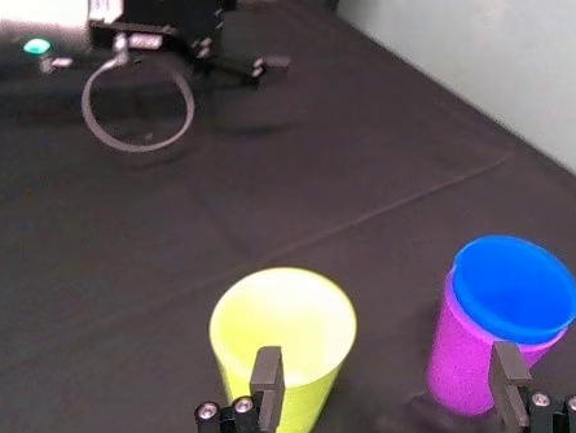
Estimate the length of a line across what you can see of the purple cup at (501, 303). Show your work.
Actual size ~ 10.4 cm
Endpoints: (427, 377), (552, 254)
Apparent size = sqrt((552 - 427)**2 + (377 - 254)**2) = 175 px
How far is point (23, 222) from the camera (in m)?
0.36
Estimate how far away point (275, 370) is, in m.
0.16
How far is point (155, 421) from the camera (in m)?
0.27
